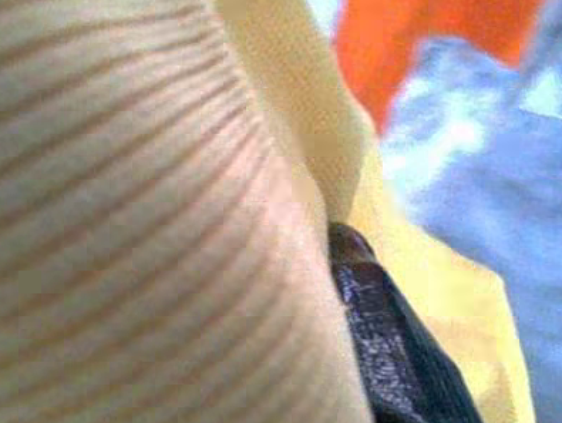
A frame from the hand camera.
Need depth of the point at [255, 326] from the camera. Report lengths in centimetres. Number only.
6.1
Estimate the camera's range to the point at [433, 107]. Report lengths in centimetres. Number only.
93.0
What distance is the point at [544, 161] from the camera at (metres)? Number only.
0.882
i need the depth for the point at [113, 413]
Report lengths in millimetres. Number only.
55
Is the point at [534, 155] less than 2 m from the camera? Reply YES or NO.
YES
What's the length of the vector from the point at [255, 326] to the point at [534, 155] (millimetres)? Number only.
913
